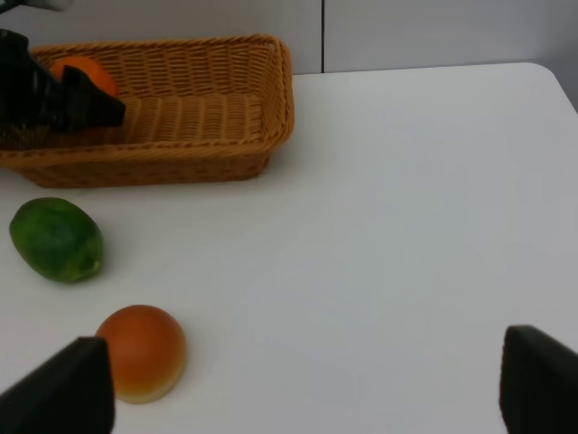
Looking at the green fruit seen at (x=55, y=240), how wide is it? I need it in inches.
Probably around 3.2 inches.
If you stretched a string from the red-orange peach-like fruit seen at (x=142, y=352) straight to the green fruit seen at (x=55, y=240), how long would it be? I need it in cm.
Estimated: 12.9 centimeters.
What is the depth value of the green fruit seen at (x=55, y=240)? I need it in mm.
The depth is 438 millimeters.
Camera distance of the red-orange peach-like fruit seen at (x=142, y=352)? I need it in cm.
37.5 centimeters from the camera.
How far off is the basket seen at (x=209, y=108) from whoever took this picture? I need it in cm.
64.0 centimeters from the camera.
